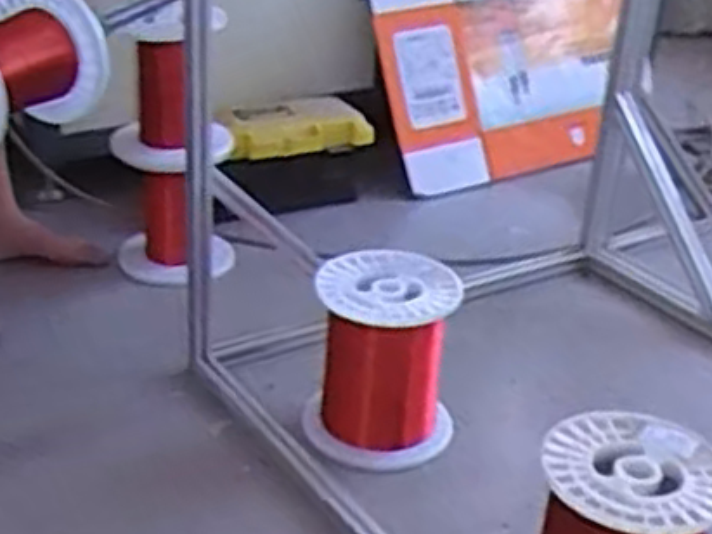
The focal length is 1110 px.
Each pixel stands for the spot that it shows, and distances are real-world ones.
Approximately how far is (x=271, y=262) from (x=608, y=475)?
0.969 m

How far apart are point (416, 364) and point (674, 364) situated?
52.0 cm

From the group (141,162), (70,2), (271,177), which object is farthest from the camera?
(271,177)

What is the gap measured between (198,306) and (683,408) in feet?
2.533

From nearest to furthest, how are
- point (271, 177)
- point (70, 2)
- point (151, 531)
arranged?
point (151, 531), point (70, 2), point (271, 177)

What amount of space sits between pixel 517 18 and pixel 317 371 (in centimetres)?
107.5

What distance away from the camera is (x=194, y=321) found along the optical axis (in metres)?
1.749

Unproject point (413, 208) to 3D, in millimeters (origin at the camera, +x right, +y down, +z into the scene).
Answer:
(116, -119, 2311)

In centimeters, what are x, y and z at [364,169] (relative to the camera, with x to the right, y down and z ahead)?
(1.6, -19.9, 228.9)

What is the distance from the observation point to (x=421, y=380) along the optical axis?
4.877ft

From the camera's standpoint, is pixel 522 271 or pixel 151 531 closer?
pixel 151 531

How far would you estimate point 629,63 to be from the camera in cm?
189.8

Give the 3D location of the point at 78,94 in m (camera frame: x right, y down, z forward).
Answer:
(-0.411, -0.256, 1.630)

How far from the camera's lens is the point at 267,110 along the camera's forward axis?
2236 mm

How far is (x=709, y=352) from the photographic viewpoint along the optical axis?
1823mm

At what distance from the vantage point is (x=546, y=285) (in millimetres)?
2009

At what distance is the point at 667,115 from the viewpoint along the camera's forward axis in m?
2.570

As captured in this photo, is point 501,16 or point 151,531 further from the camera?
point 501,16

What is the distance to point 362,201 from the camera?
230.5 centimetres

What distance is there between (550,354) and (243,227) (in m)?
0.600

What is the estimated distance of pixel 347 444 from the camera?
1566mm

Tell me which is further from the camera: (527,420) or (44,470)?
(527,420)

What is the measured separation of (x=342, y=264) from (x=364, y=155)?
2.497 feet
